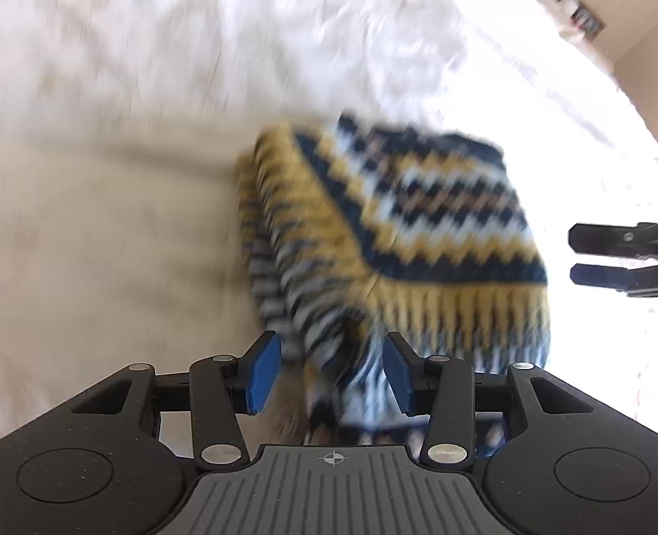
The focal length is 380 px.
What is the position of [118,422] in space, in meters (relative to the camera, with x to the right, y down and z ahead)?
(-0.044, 0.033, 0.068)

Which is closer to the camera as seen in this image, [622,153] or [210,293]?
[210,293]

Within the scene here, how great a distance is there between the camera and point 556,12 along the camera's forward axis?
944 millimetres

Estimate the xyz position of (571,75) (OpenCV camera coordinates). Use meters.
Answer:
(0.498, -0.388, 0.594)

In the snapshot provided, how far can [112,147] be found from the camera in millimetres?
176

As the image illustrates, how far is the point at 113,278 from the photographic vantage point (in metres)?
0.148

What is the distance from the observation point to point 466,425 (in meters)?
0.070

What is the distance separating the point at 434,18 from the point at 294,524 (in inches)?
20.72

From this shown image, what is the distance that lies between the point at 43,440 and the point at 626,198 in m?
0.635

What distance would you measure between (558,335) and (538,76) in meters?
0.432

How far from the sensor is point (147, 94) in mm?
191

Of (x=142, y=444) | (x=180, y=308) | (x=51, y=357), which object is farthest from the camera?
(x=180, y=308)

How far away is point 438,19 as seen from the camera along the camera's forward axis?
0.409m

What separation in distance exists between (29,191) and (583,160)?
564 mm

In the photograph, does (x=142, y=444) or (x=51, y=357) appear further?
(x=51, y=357)

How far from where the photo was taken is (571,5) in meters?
1.246

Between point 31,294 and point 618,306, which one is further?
point 618,306

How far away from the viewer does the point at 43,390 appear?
4.59 inches

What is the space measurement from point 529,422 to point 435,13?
51.9 centimetres

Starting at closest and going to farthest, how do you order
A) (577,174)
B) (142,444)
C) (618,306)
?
(142,444) < (618,306) < (577,174)

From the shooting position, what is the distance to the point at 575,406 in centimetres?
7.4

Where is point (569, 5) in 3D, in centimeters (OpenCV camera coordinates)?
(116.0, -125.1, 124.0)

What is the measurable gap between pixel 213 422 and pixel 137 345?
0.297 ft
